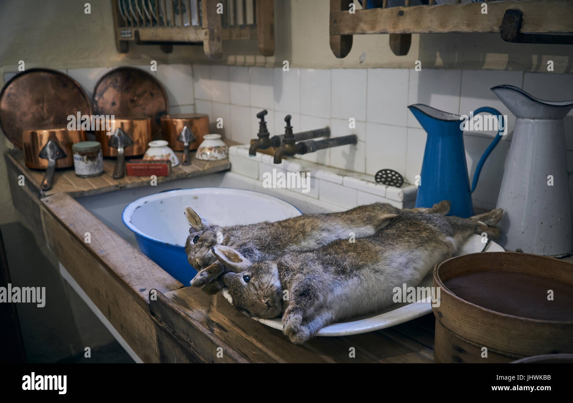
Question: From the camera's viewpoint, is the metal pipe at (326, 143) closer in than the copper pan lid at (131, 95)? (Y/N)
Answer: Y.

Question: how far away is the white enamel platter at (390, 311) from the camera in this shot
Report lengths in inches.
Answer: About 42.8 in.

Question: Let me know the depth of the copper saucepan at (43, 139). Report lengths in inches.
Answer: About 77.4 in.

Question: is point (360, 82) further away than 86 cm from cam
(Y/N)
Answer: Y.

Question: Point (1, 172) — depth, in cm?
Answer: About 225.9 cm.

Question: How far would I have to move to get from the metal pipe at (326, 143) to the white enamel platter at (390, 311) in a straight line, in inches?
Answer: About 27.6 in.

